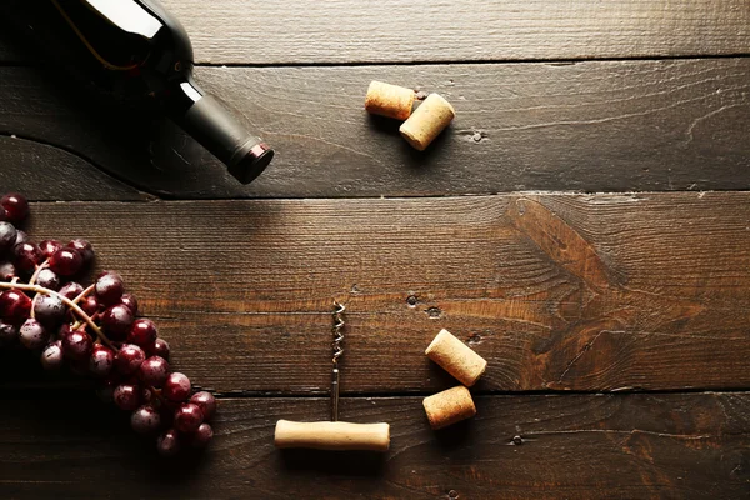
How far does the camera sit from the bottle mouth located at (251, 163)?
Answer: 81.7 centimeters
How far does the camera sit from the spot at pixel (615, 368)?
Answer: 85.7 centimeters
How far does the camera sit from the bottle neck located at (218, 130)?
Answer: 81.1 centimeters
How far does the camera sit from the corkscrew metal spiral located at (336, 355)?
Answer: 84.9 centimeters
